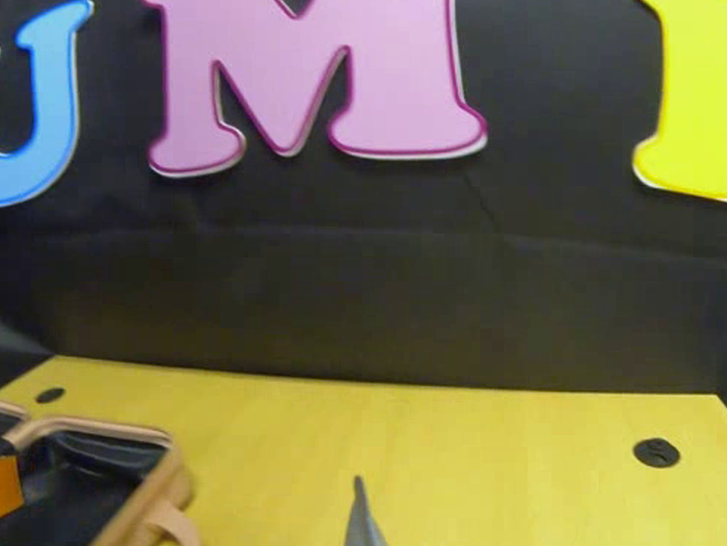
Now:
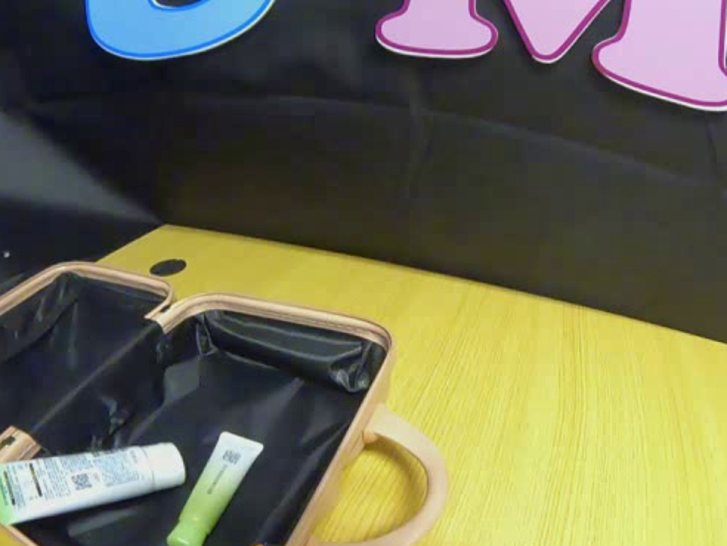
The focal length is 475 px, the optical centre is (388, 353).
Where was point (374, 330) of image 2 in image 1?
[164, 437]
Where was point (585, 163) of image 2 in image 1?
[357, 243]
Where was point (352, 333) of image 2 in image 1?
[150, 442]
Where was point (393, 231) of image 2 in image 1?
[221, 341]
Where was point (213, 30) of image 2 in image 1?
[39, 174]
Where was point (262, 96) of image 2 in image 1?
[88, 235]
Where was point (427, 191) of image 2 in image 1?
[234, 300]
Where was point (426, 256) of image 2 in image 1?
[255, 360]
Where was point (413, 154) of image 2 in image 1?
[211, 268]
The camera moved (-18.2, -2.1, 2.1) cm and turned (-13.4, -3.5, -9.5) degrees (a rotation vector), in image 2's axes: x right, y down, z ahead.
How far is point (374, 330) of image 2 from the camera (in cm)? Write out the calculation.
In image 1: (164, 437)
Lens distortion: too large to triangulate
Depth ≈ 41.1 cm
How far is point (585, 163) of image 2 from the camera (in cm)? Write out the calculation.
In image 1: (357, 243)
Lens distortion: too large to triangulate
Depth ≈ 44.1 cm
